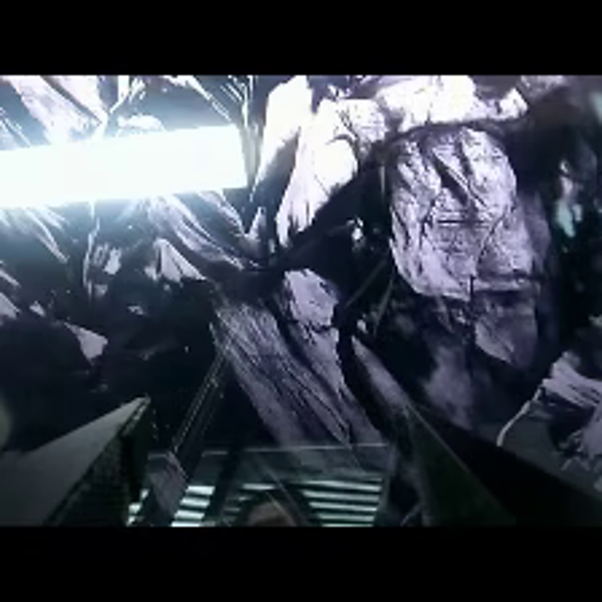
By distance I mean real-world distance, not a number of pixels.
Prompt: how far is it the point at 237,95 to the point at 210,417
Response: 17.7 cm

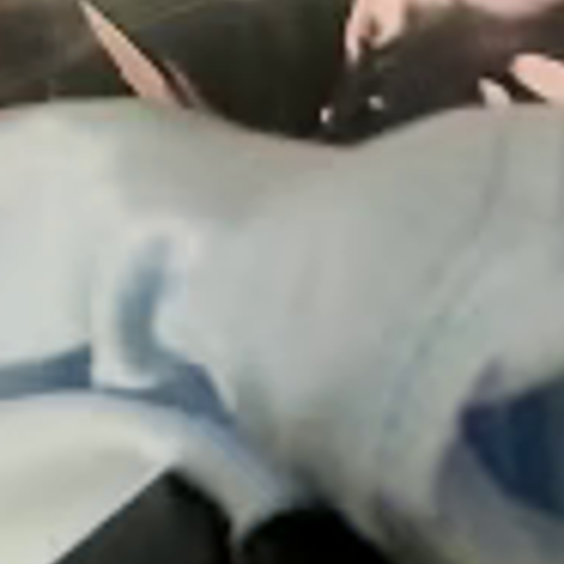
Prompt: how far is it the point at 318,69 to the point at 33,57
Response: 4.6 cm

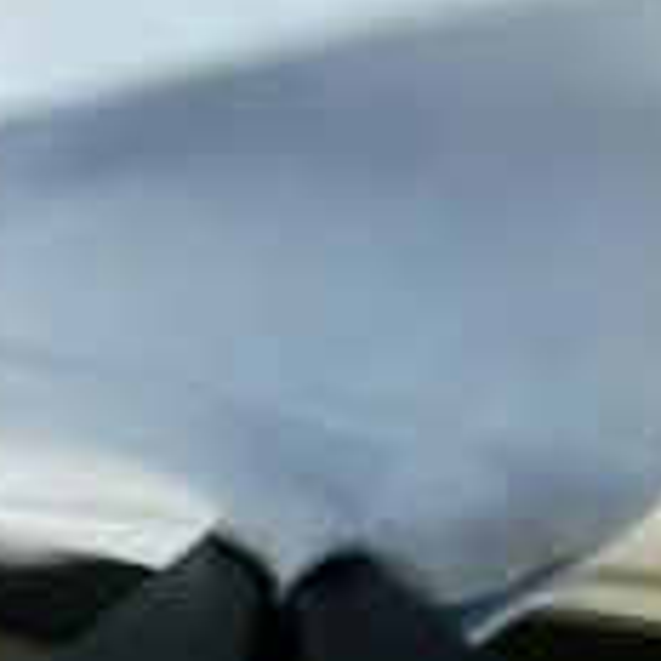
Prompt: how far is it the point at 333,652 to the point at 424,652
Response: 0.8 cm

